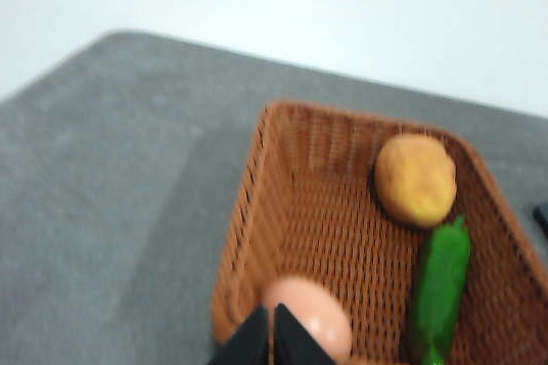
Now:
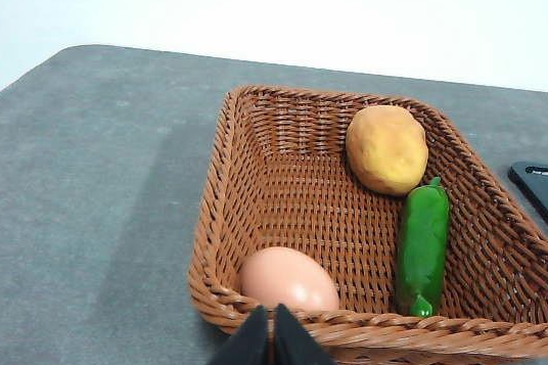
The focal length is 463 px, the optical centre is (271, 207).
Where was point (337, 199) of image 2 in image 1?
[360, 225]
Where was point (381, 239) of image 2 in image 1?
[399, 273]
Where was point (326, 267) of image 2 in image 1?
[342, 296]
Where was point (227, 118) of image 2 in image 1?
[261, 133]
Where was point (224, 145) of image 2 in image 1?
[255, 164]
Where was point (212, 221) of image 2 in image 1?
[237, 246]
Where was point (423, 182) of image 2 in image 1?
[448, 219]
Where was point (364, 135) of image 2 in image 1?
[394, 165]
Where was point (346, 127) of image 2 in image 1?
[377, 149]
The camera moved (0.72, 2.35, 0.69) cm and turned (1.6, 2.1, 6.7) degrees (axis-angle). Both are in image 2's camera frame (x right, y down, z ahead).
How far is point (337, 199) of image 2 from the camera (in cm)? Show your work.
In image 1: (360, 225)
Lens distortion: small
Without the rotation = (360, 225) rotated by (-1.6, -2.1, -6.7) degrees = (345, 228)
Disparity in y = 228 - 199 = 29 px
Pixels from centre = 228 - 207 = 21 px
Depth = (focal length · move down - pixels from centre · move ahead) / disparity = (463 · 2.35 - 21 · 0.69) / 29 = (1088.05 - 14.49) / 29 = 1073.56 / 29 = 37.0 cm
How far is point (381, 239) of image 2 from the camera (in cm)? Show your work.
In image 1: (399, 273)
Lens distortion: small
Without the rotation = (399, 273) rotated by (-1.6, -2.1, -6.7) degrees = (389, 271)
Disparity in y = 271 - 239 = 32 px
Pixels from centre = 271 - 207 = 64 px
Depth = (focal length · move down - pixels from centre · move ahead) / disparity = (463 · 2.35 - 64 · 0.69) / 32 = (1088.05 - 44.16) / 32 = 1043.89 / 32 = 32.6 cm
